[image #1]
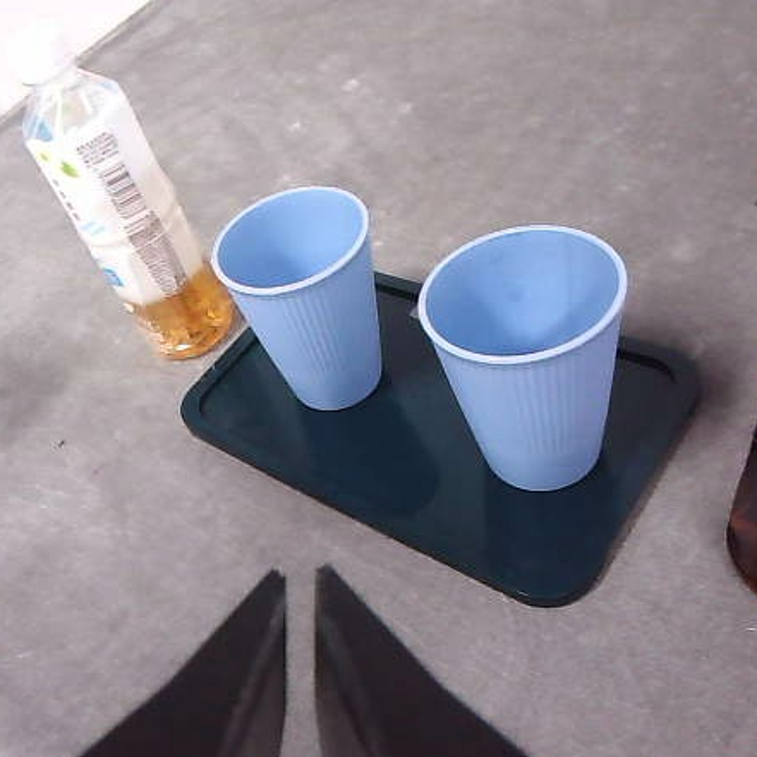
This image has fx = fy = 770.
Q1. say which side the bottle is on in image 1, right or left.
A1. left

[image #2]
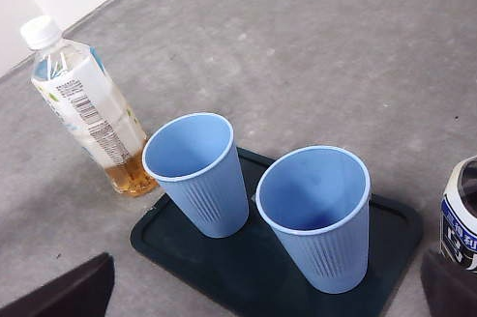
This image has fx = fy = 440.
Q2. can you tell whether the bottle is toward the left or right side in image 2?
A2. left

